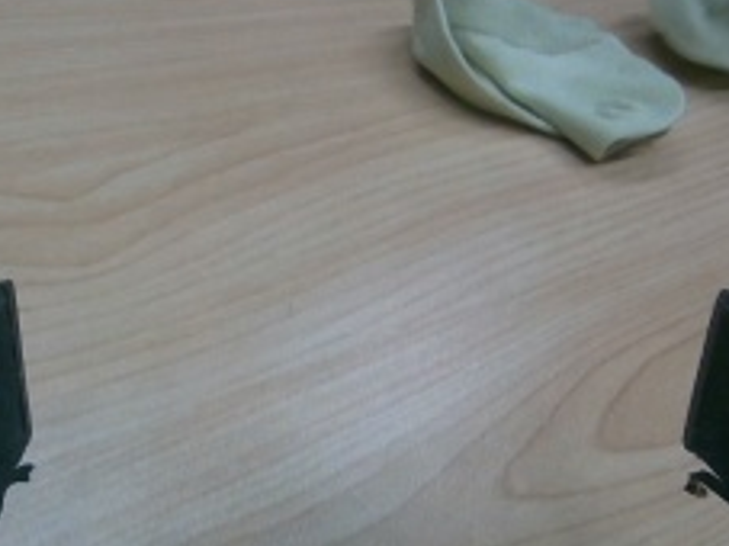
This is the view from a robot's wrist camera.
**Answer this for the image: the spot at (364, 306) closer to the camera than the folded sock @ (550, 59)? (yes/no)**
Yes.

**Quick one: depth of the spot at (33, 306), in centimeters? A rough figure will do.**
About 15 centimeters.

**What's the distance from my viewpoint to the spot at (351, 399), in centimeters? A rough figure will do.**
About 15 centimeters.

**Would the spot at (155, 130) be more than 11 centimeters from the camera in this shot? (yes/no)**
Yes.

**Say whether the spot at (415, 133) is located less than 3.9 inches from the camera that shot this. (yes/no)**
No.

